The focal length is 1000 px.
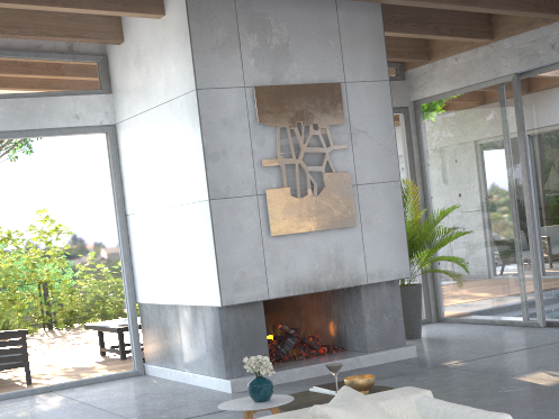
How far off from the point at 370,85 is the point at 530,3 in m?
1.75

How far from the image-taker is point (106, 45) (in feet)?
34.7

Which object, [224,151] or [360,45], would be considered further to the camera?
[360,45]

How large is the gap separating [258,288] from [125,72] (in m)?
2.82

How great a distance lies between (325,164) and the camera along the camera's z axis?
9.25 metres

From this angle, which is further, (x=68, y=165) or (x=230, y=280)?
(x=68, y=165)

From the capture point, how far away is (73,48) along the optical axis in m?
10.5

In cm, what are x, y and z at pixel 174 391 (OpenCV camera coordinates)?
(-97, 169, 913)

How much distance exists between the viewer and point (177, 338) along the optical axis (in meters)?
9.71

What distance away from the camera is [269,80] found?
29.7ft

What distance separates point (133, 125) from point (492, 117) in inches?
157

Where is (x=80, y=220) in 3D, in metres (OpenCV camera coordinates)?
(-2.08, 0.12, 10.34)

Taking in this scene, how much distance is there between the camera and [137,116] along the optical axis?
32.7 ft

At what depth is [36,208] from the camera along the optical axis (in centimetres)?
1013

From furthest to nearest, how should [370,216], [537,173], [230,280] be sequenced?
[537,173] > [370,216] > [230,280]

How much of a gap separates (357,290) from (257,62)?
7.79ft

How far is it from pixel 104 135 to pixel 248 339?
2980mm

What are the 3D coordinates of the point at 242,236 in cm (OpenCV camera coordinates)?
(-33, 24, 883)

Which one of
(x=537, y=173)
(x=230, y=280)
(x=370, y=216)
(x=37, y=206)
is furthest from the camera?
(x=537, y=173)

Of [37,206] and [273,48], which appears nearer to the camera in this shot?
[273,48]

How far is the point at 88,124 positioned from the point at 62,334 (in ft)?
7.23

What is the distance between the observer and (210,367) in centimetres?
907

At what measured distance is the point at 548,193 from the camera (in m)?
10.7
